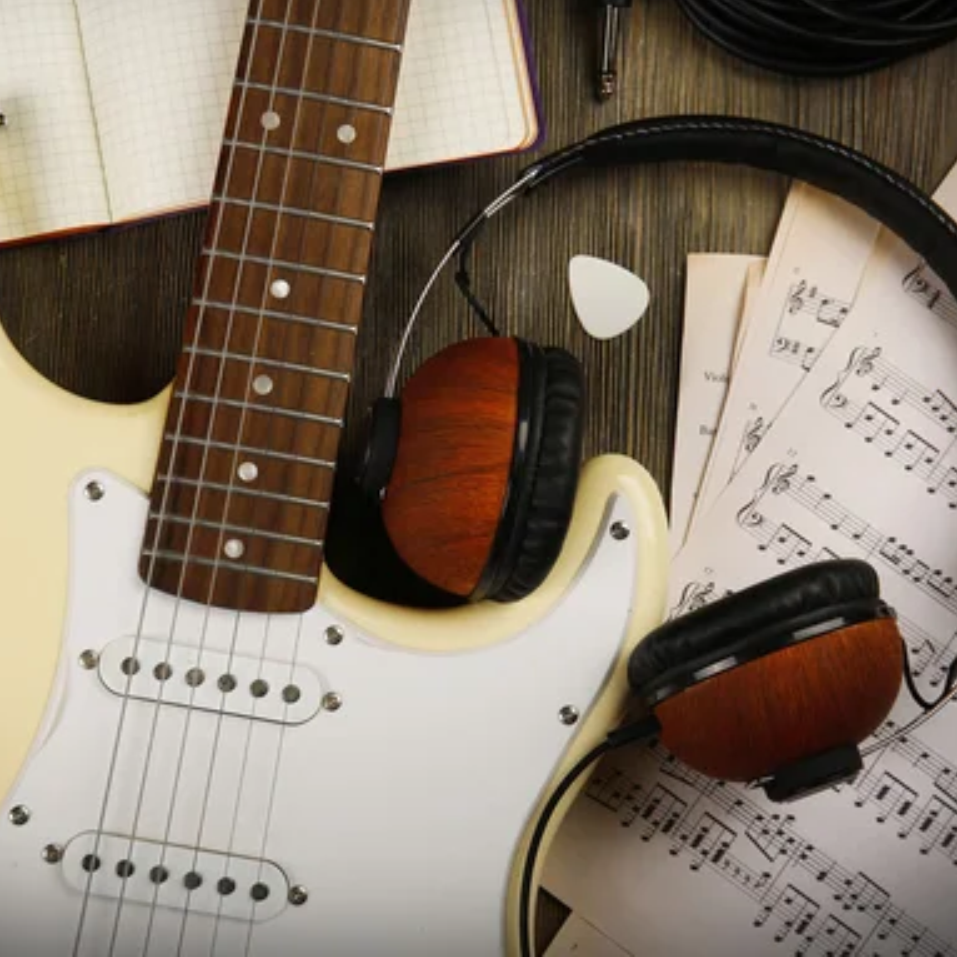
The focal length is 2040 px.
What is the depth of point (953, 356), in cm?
73.2
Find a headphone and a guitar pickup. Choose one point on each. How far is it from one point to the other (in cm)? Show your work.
Headphone: at (755, 638), depth ≈ 60.1 cm
Guitar pickup: at (176, 878), depth ≈ 62.2 cm
Offset in the image plane ≈ 18.8 cm
Depth offset = 62.2 - 60.1 = 2.1 cm
Distance = sqrt(offset in the image plane^2 + depth offset^2) = sqrt(18.8^2 + 2.1^2) = 18.9 cm
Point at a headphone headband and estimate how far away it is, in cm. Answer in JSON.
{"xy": [923, 241], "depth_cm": 68.7}
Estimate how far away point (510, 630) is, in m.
0.635
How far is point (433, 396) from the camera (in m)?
0.621
